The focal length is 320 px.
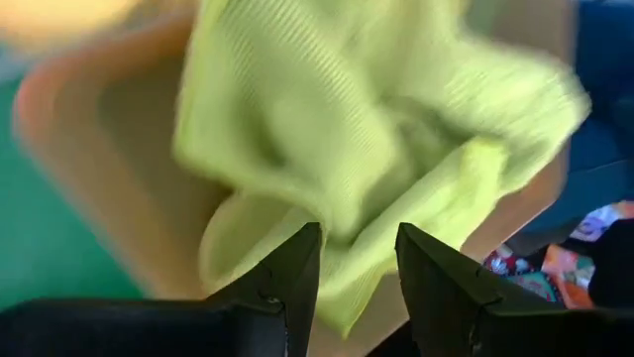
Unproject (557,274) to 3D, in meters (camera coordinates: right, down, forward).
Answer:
(1.356, 0.526, 1.812)

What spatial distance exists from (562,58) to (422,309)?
0.656 feet

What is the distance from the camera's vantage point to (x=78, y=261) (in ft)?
0.534

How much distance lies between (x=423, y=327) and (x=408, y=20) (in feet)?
0.453

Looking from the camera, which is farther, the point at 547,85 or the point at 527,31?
the point at 527,31

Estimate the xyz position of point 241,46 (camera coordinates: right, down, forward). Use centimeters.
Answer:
(-2.8, -4.8, 11.4)

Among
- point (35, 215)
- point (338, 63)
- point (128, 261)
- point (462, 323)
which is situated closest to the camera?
point (462, 323)

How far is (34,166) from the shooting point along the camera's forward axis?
14.2cm

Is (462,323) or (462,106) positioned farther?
(462,106)

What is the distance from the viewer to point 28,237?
149 millimetres

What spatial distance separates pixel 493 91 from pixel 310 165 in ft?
0.338

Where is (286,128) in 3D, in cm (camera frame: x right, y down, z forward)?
(-1.4, -2.2, 13.4)

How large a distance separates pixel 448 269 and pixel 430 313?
0.047 ft

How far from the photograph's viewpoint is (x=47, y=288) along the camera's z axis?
0.160 meters

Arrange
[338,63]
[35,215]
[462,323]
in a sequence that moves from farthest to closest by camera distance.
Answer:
[35,215]
[338,63]
[462,323]

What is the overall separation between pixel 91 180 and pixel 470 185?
7.63 inches

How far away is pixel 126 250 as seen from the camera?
172mm

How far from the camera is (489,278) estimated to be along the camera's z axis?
67 millimetres

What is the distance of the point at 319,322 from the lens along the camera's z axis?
0.629 ft

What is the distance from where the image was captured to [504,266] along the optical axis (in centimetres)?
188.5

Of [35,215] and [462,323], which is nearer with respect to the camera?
[462,323]

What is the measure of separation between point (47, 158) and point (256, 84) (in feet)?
0.342

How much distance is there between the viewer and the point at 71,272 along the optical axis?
163mm
